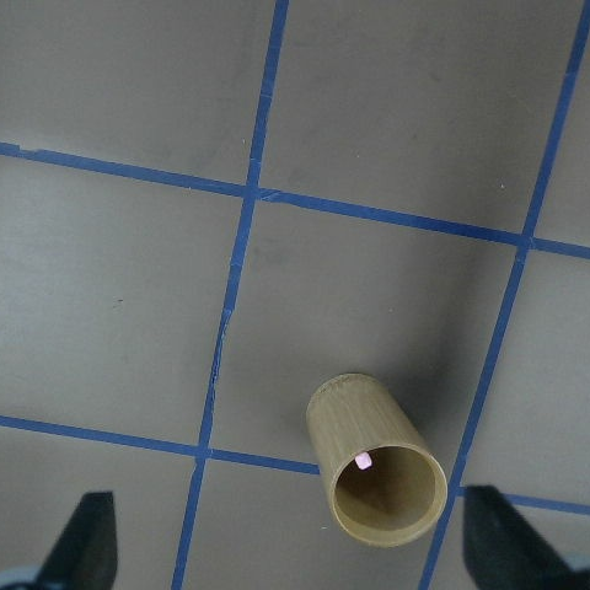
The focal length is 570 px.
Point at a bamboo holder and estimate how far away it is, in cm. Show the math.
Pixel: (384, 482)
Edge pixels: (318, 389), (416, 536)
Size in the image = sqrt((416 - 318)^2 + (536 - 389)^2) = 177 px
Actual size: about 14.3 cm
Distance from the camera = focal length * actual size / size in the image = 570 * 14.3 / 177 = 46.1 cm
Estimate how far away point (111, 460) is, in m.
0.524
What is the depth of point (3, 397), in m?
0.510
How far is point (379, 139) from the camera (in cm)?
46.2
